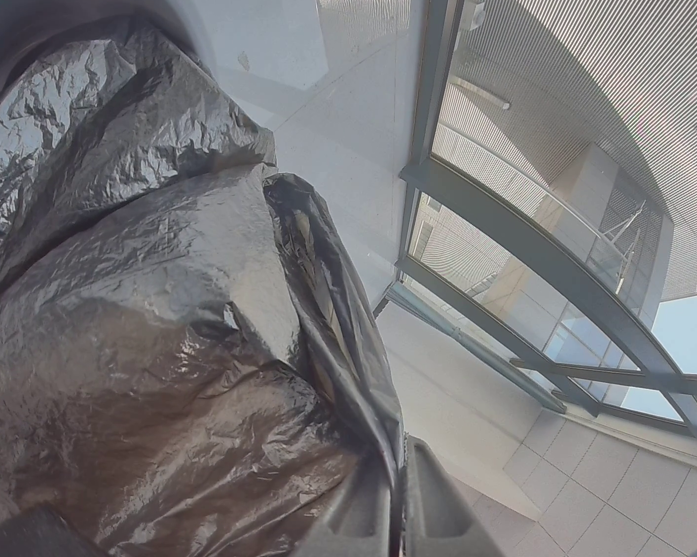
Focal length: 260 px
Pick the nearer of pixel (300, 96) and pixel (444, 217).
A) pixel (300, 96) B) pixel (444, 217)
A)

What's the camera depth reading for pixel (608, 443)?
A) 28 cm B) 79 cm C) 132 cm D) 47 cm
C)

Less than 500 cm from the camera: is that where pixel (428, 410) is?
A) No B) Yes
B)

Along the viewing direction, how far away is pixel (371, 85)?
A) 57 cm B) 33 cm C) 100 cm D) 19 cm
A)

